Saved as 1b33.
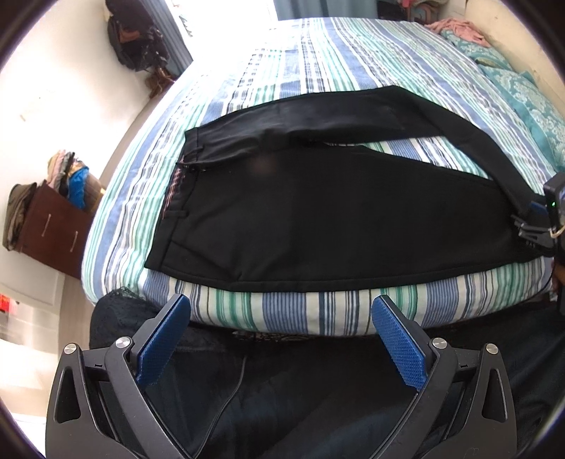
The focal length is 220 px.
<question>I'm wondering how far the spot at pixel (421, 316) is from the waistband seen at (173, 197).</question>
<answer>Going straight from the waistband seen at (173, 197) to the spot at pixel (421, 316) covers 16.1 inches.</answer>
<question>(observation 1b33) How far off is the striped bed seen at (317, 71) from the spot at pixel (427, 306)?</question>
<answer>The real-world distance between the spot at pixel (427, 306) and the striped bed seen at (317, 71) is approximately 24.5 inches.</answer>
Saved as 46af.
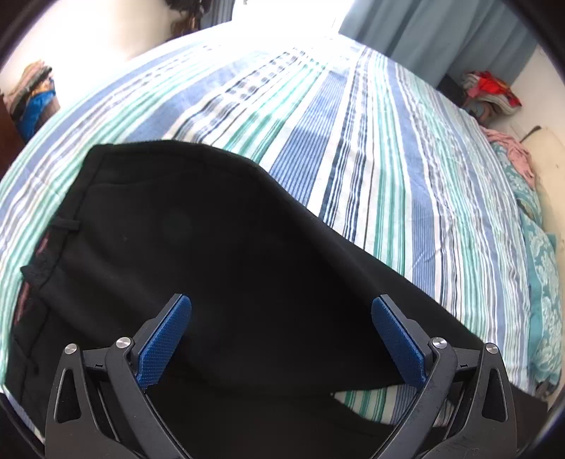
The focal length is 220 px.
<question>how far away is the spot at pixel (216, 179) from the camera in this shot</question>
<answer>The distance between the lens and the spot at pixel (216, 179) is 7.5 inches.</answer>
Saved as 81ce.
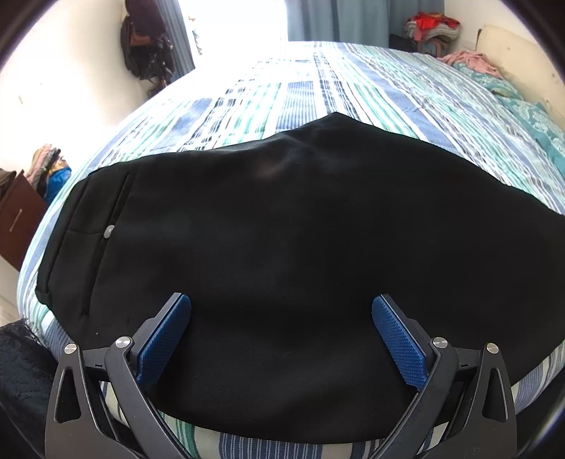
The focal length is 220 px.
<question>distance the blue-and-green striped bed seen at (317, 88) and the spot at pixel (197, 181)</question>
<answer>From the blue-and-green striped bed seen at (317, 88) to the spot at pixel (197, 181) it is 13.4 inches.</answer>
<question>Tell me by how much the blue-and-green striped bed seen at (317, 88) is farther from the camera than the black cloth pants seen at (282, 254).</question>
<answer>Taking the black cloth pants seen at (282, 254) as the reference, the blue-and-green striped bed seen at (317, 88) is farther away by 9.1 inches.</answer>
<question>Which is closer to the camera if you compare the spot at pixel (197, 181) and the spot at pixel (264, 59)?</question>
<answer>Of the two, the spot at pixel (197, 181) and the spot at pixel (264, 59), the one nearest the camera is the spot at pixel (197, 181).</answer>
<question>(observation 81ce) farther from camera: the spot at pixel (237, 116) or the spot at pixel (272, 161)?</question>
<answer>Between the spot at pixel (272, 161) and the spot at pixel (237, 116), the one that lies farther from the camera is the spot at pixel (237, 116).</answer>
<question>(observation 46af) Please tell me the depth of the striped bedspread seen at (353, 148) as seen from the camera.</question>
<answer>The z-distance from the camera to the striped bedspread seen at (353, 148) is 11.3 inches.</answer>
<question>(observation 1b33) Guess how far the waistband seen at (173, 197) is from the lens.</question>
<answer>The range from the camera to the waistband seen at (173, 197) is 13.3 inches.</answer>
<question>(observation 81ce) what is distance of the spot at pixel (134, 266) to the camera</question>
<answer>The estimated depth of the spot at pixel (134, 266) from the camera is 4.5 inches.</answer>
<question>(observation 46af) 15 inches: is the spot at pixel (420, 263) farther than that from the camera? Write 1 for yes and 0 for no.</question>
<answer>0</answer>
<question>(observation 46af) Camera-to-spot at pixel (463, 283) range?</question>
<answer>In camera coordinates, the spot at pixel (463, 283) has a depth of 9.6 inches.</answer>
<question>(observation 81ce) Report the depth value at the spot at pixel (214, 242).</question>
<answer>The picture puts the spot at pixel (214, 242) at a depth of 4.9 inches.</answer>
